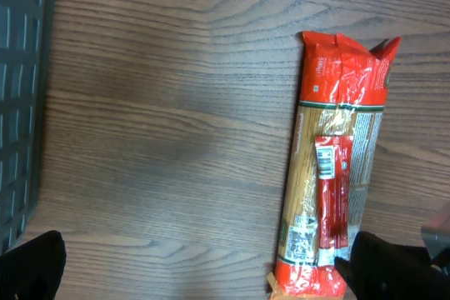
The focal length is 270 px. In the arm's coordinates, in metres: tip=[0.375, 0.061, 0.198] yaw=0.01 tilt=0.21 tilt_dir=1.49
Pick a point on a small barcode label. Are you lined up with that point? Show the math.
Small barcode label: at (325, 150)
Going straight down, the gripper lands at: (199, 136)
Gap right in the image ≈ 0.126 m
Gap up in the image ≈ -0.008 m
Image right, in the arm's axes = (cos(yaw), sin(yaw)) = (cos(0.01), sin(0.01)) = (1.000, 0.010)
Image up, in the arm's axes = (-sin(yaw), cos(yaw)) = (-0.010, 1.000)
Move = gap right * image right + gap up * image up = 0.126 * (1.000, 0.010) + (-0.008) * (-0.010, 1.000) = (0.126, -0.007) m
New position = tip + move = (0.375, 0.061) + (0.126, -0.007) = (0.501, 0.054) m
Distance to move = sqrt(0.126^2 + (-0.007)^2) = 0.126 m
Lined up (within 0.02 m)? 0.126 >= 0.02, so no
